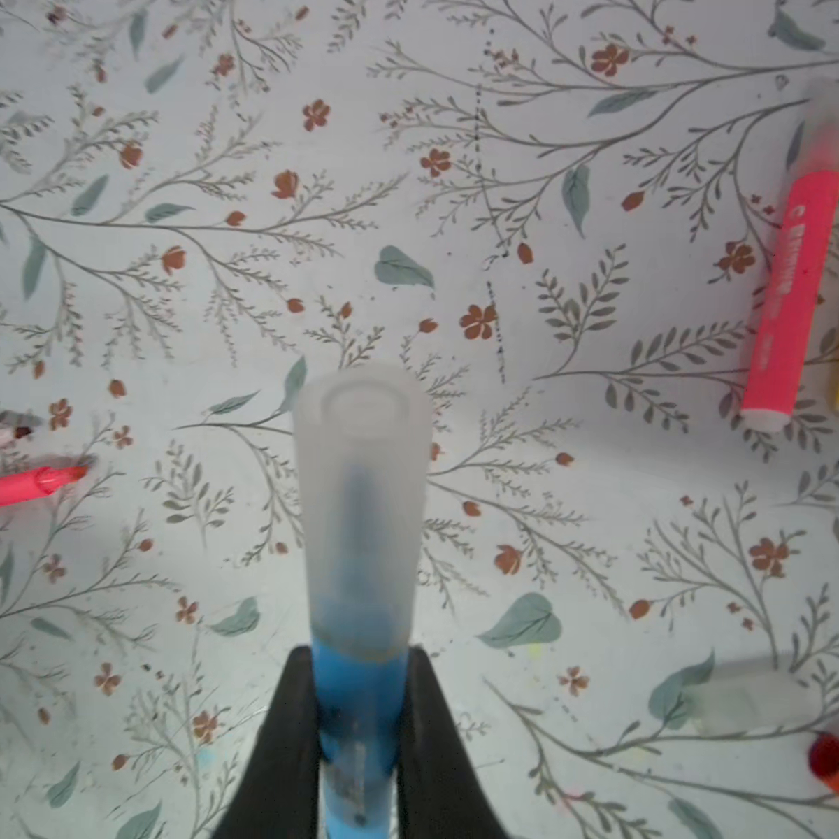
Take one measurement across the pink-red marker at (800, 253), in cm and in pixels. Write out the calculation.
True size ≈ 14.4 cm
Endpoints: (762, 431), (837, 83)
Size in pixels = √((837 - 762)² + (431 - 83)²) = 356 px
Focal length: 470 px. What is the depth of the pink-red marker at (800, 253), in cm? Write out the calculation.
Distance from the camera = focal length × true size / size in pixels = 470 × 14.4 / 356 = 19.0 cm
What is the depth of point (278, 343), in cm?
24.2
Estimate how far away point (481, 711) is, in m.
0.196
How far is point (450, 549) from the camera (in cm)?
20.8
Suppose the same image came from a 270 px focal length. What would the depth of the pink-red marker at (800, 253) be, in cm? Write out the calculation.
Distance from the camera = focal length × true size / size in pixels = 270 × 14.4 / 356 = 10.9 cm
